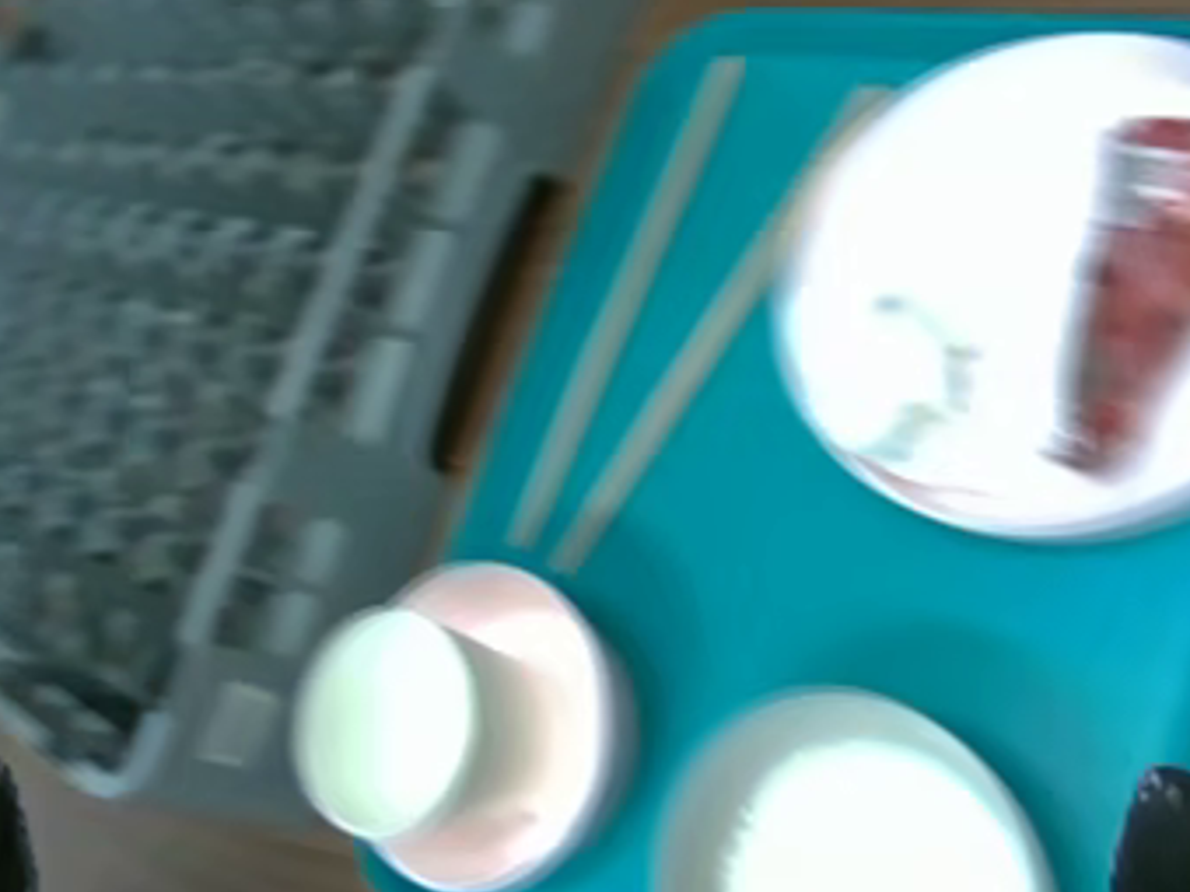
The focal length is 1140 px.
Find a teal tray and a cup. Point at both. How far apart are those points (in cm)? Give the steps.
Teal tray: at (1079, 652), depth ≈ 36.6 cm
Cup: at (411, 697), depth ≈ 39.2 cm
Difference across the image ≈ 22.1 cm
Depth difference = 39.2 - 36.6 = 2.6 cm
Straight-line distance = √(difference across the image² + depth difference²) = √(22.1² + 2.6²) = 22.3 cm
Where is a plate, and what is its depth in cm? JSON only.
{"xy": [946, 215], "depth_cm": 43.4}
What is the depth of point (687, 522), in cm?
45.9
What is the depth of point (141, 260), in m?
0.698
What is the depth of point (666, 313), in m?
0.498
